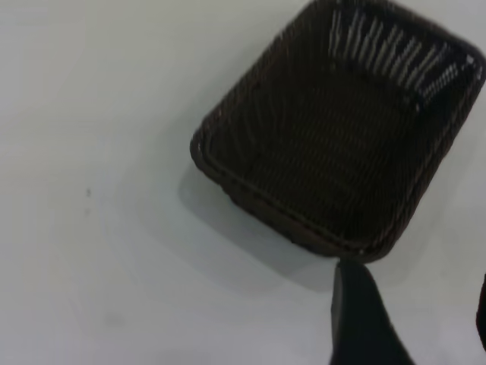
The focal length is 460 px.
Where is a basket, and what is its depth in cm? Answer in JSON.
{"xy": [328, 142], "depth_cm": 52.6}
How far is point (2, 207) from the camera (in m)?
0.465
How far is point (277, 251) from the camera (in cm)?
47.8
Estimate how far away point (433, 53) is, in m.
0.507
